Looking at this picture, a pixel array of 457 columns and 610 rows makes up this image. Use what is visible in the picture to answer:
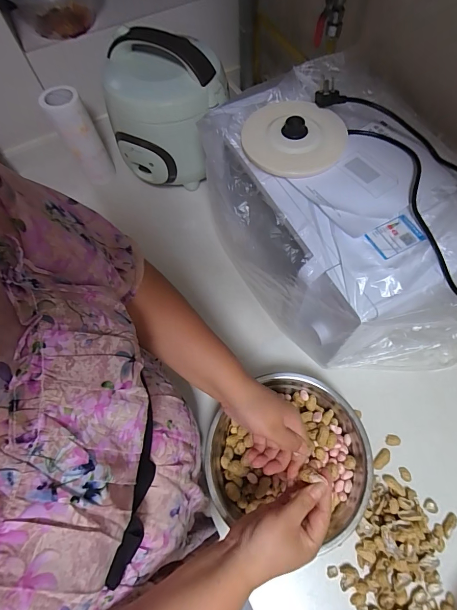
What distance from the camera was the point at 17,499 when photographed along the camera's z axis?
0.205 m

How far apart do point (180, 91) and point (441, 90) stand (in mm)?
479

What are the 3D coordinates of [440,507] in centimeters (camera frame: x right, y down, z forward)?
(32.2, 30.4, 49.9)

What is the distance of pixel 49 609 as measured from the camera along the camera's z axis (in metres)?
0.201

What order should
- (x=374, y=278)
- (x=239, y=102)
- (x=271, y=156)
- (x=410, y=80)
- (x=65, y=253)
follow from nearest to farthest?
(x=65, y=253) → (x=374, y=278) → (x=271, y=156) → (x=239, y=102) → (x=410, y=80)

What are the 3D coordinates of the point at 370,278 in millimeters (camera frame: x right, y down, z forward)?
(168, -32, 386)

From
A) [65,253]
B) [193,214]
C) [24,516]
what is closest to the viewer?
[24,516]

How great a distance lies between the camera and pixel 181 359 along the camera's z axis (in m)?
0.379

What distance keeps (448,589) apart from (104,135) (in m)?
1.080

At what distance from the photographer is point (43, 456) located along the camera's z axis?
21.8 cm

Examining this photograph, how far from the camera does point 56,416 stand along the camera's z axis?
23.0 cm

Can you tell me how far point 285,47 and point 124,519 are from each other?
0.852 meters

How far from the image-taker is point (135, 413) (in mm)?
277

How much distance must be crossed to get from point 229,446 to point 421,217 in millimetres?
419

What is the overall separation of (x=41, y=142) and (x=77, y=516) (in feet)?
2.569

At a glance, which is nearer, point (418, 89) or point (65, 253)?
point (65, 253)

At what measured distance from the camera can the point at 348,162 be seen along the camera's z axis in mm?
463

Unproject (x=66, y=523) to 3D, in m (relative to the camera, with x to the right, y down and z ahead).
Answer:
(-0.102, 0.138, 0.218)

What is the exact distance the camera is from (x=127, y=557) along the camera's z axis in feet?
1.048

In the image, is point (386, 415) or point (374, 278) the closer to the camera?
point (374, 278)

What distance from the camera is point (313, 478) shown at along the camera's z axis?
35.6cm

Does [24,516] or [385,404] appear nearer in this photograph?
[24,516]

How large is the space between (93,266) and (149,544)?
284mm
